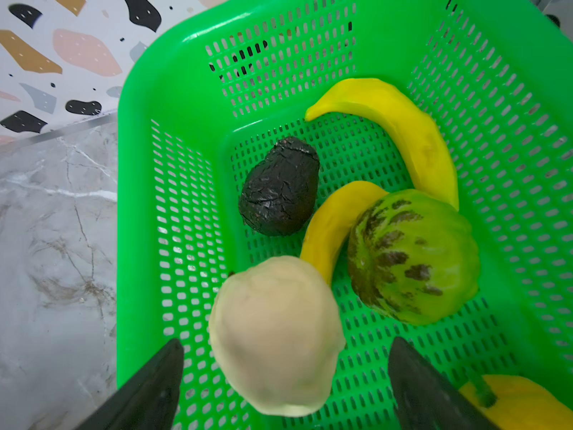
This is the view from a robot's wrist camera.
> Does the camera see the surface at <3, 55> at a greater distance than the surface at <520, 205>?
yes
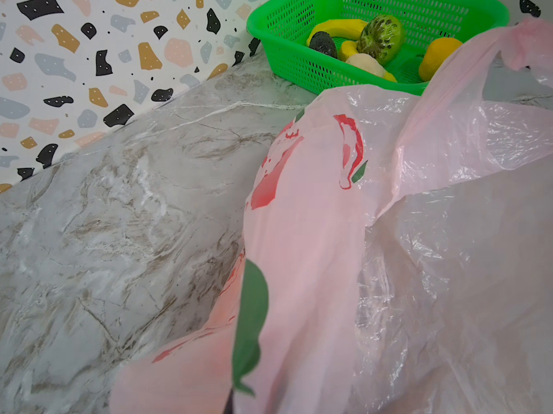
> Does the camera see the surface at <86, 274> at a greater distance than the surface at <180, 105>?
no
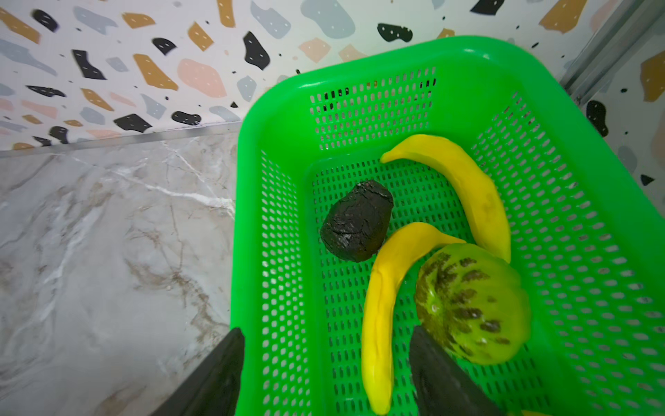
> Does the camera see the surface at <448, 271> at a greater distance than the surface at <358, 211>?
no
